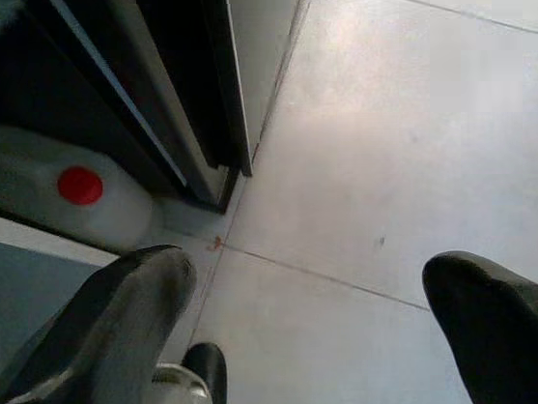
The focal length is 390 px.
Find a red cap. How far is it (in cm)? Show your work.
Position in the image: (82, 187)
Edges: (80, 166), (80, 205)
Span in pixels = 205 - 166 = 39 px
True span: about 4.4 cm
Depth = focal length * true span / span in pixels = 390 * 4.4 / 39 = 44.0 cm
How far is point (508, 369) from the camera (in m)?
0.07
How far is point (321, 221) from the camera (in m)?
0.67
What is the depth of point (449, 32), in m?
0.75
